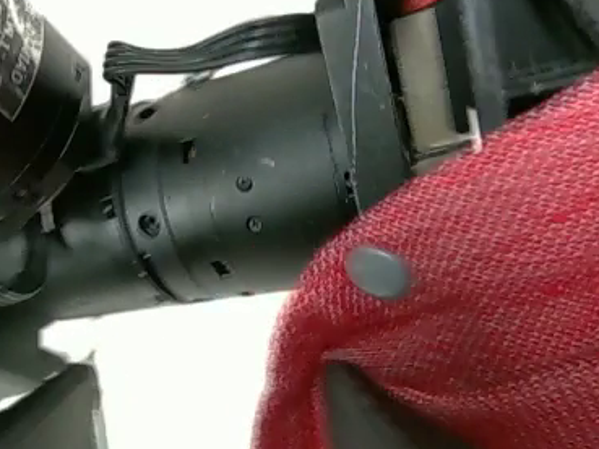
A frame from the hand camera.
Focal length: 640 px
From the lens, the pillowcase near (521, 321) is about 0.106 meters away.
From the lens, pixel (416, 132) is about 0.125 meters away.
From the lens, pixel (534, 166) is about 0.101 meters away.
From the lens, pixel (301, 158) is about 0.136 meters away.
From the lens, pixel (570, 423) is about 0.106 meters away.
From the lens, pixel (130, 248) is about 0.152 meters away.
